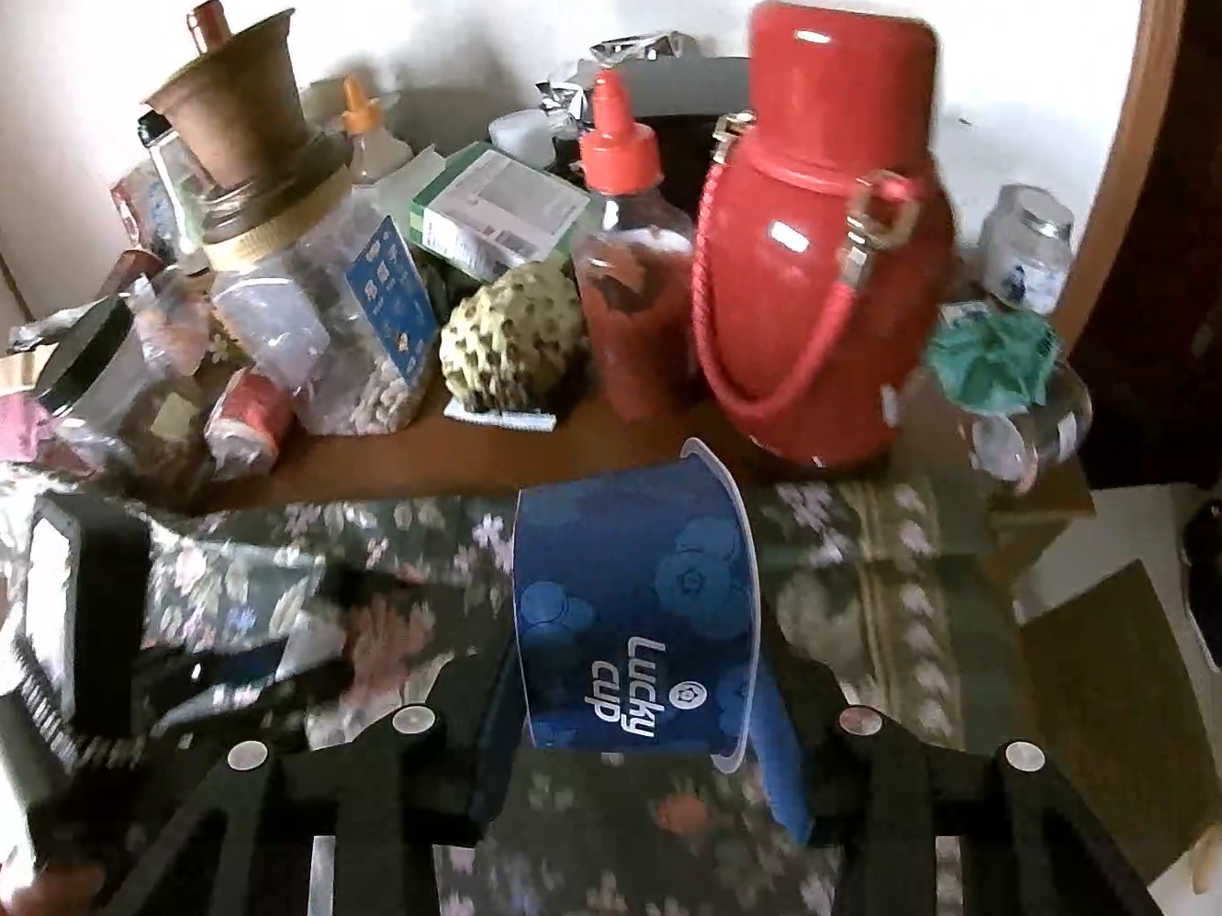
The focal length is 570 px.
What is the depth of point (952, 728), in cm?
18.5
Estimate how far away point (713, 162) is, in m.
0.21
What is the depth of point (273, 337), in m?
0.26
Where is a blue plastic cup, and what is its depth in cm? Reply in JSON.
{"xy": [637, 614], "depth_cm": 9.9}
